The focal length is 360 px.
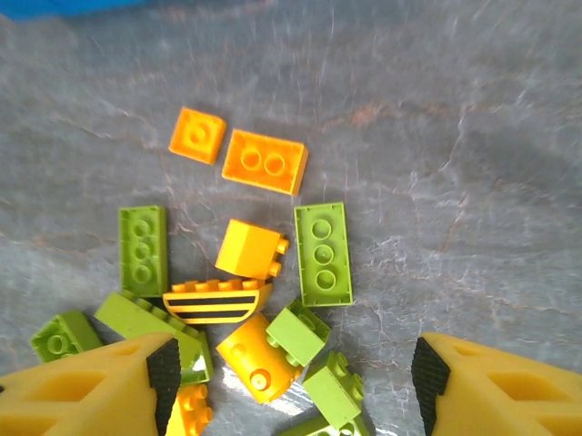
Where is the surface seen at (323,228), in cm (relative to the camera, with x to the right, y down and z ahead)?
(1.8, 0.9, 22.9)

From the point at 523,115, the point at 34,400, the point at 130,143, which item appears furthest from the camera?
the point at 130,143

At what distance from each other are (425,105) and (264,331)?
17.8 centimetres

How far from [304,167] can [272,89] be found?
0.211 feet

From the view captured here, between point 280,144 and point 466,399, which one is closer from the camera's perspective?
point 466,399

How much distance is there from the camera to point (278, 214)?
0.803 ft

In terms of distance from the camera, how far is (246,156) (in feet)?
0.751

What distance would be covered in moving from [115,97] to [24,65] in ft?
0.312

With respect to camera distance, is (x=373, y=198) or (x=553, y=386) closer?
(x=553, y=386)

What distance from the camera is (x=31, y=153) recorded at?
0.948 feet

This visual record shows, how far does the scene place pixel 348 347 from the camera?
0.231 meters

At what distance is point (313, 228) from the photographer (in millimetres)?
230

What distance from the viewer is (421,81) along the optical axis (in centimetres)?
23.0

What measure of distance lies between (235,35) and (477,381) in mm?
263

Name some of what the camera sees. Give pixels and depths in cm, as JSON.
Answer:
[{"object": "two-stud orange plate", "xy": [265, 162], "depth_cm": 22.6}, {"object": "orange block", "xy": [250, 250], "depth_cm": 21.8}, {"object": "small square orange plate", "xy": [197, 134], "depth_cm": 24.9}]

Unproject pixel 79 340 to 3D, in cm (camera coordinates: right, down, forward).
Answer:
(-15.1, 8.8, 24.8)

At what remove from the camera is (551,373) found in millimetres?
68

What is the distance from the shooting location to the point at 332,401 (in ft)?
0.658
